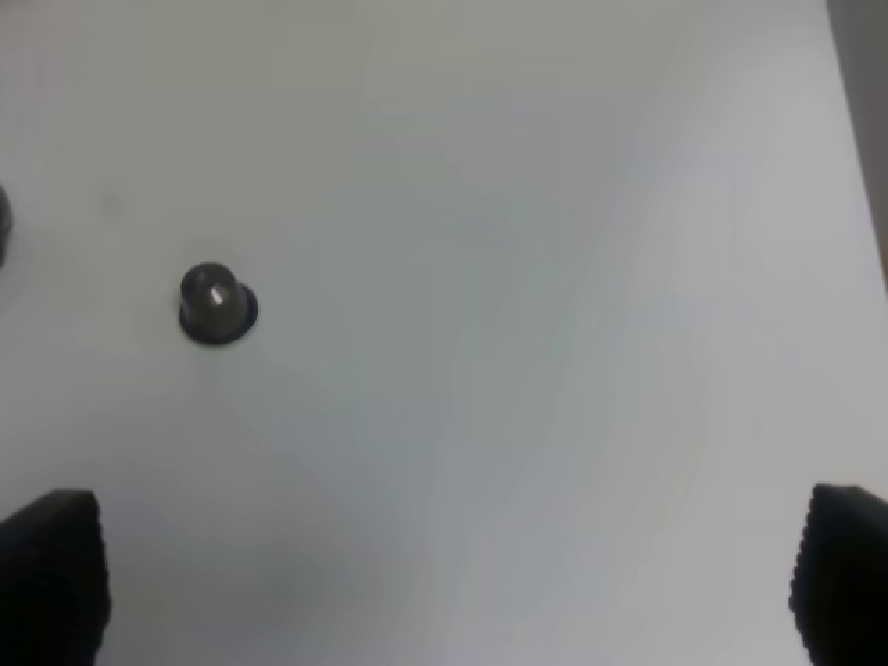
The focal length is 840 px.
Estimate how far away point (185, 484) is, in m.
0.360
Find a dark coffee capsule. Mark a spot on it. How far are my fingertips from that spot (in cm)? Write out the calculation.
Where the fingertips would meet: pixel (464, 543), depth ≈ 12.0 cm
Dark coffee capsule: pixel (217, 307), depth ≈ 37.4 cm
Ahead = object depth - fingertip depth = 37.4 - 12.0 = 25.4 cm
Right of the fingertips ≈ -10.4 cm
Down from the fingertips ≈ -4.1 cm
Straight-line distance = √(ahead² + right² + down²) = √(25.4² + (-10.4)² + (-4.1)²) = 27.8 cm
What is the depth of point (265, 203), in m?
0.432
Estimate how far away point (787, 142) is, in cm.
48.0
